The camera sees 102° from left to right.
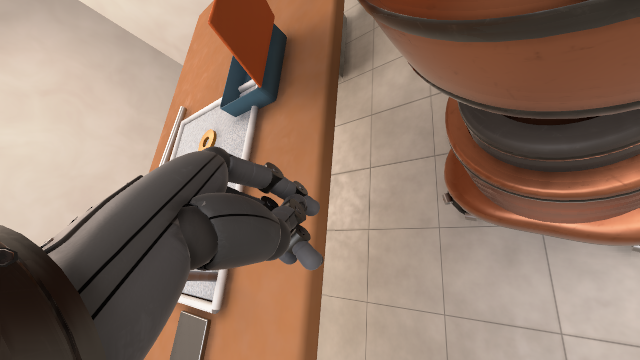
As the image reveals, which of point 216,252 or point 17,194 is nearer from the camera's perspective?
point 216,252

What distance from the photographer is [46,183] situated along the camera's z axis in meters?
2.439

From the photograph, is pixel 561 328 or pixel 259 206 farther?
pixel 561 328

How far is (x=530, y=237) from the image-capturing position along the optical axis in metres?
0.822

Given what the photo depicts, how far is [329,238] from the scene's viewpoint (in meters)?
1.300

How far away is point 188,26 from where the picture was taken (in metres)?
2.367

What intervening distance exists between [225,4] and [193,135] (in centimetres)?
42.8

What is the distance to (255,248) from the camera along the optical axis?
89mm

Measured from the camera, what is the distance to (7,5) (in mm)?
2402

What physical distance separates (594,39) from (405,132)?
108.9cm

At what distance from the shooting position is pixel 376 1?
0.240m

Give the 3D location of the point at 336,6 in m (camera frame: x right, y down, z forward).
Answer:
(0.033, -0.352, 0.532)

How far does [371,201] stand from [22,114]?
3.240m

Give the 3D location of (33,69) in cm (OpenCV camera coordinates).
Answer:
(-270.9, -104.5, 247.6)

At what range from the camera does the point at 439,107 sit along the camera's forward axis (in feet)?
3.774

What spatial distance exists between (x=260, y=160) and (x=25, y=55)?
3.455 m

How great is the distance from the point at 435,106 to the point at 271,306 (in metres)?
1.102

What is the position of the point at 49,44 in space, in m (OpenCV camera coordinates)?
(-2.673, -1.339, 2.589)

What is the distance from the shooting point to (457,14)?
0.184 metres

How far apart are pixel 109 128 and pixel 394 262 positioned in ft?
10.847

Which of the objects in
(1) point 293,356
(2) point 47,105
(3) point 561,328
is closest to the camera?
(1) point 293,356

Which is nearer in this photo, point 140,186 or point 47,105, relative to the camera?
point 140,186

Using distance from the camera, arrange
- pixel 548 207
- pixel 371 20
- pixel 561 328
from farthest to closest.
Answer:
pixel 371 20, pixel 561 328, pixel 548 207
